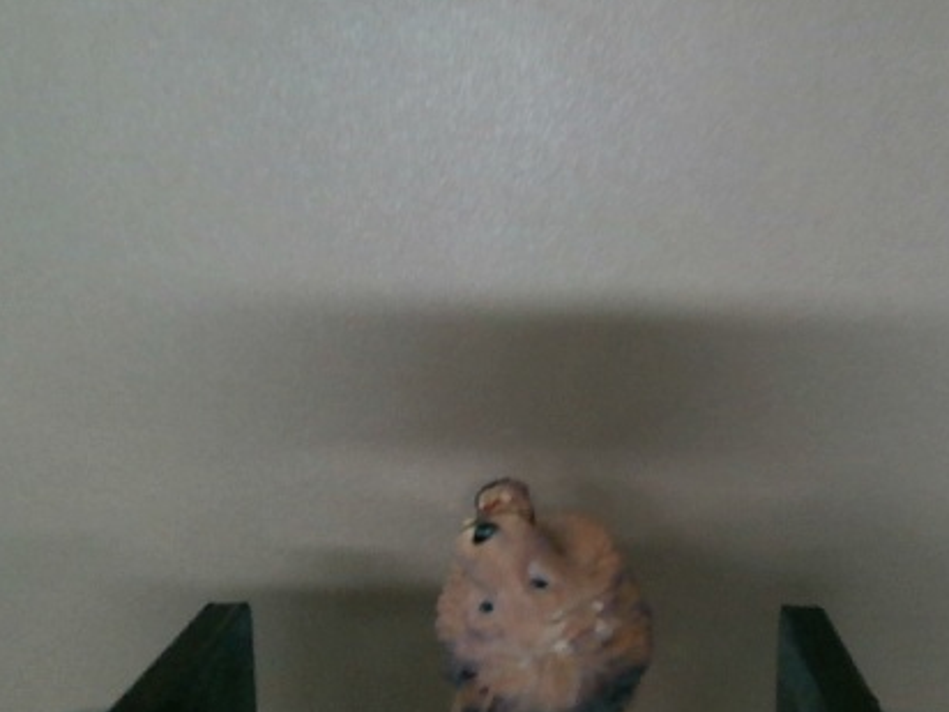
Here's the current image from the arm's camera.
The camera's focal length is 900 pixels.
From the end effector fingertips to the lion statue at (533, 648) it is 3.9 cm.
